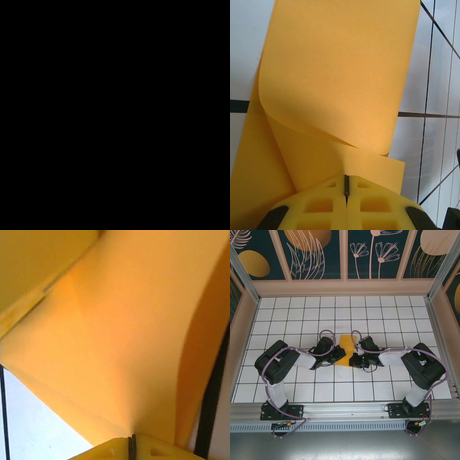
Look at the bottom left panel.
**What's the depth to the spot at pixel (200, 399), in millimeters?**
Depth: 77 mm.

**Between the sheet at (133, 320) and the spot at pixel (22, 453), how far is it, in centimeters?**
The distance is about 10.1 cm.

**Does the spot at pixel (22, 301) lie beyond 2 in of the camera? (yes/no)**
Yes

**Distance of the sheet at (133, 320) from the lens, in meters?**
About 0.085 m from the camera.

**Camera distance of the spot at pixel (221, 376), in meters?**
Around 0.072 m.

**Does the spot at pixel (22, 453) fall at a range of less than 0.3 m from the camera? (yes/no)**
Yes

